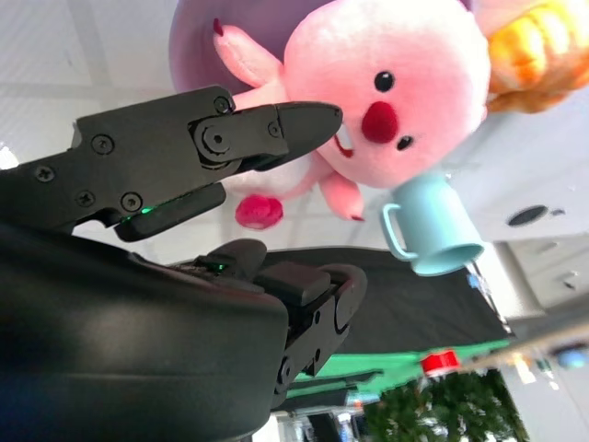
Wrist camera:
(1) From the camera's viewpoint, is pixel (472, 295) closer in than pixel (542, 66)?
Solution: No
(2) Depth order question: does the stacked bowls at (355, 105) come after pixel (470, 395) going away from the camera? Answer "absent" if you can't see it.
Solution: absent
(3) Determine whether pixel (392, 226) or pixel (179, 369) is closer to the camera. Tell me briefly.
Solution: Going with pixel (179, 369).
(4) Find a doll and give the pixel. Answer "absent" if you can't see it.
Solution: (386, 101)
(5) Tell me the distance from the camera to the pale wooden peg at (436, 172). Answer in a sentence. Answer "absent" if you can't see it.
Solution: absent
